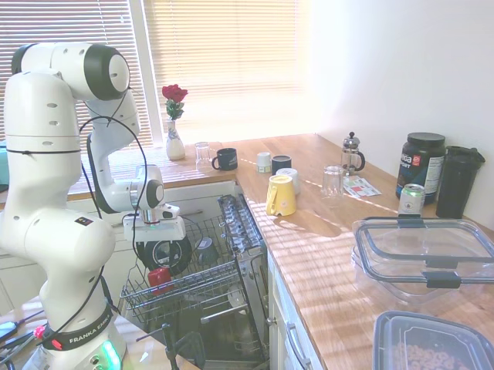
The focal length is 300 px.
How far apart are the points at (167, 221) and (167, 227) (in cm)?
2.6
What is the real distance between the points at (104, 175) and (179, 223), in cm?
28.0
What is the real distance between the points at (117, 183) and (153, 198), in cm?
11.4
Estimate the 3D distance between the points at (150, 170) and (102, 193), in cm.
15.6
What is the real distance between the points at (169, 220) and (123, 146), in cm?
31.2
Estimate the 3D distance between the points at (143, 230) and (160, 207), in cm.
10.1
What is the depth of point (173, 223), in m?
1.00
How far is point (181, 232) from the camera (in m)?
1.00
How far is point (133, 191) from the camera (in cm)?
86.6
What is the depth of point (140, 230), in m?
1.01
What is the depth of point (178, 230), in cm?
100.5
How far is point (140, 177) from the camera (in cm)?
90.4
